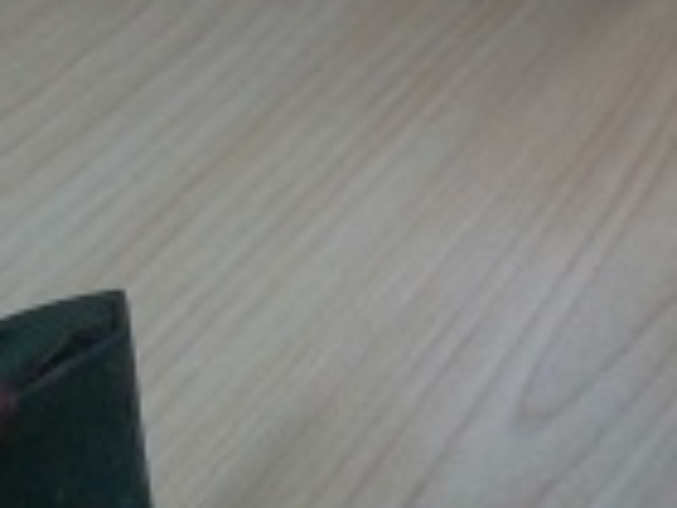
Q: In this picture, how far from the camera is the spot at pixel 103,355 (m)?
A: 0.089 m
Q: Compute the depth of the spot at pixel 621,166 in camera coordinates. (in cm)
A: 17.1 cm
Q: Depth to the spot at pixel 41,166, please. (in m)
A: 0.208 m
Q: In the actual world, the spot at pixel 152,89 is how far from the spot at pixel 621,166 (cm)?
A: 9.5 cm
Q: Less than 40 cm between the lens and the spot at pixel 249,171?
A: yes
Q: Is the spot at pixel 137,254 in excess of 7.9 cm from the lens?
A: yes
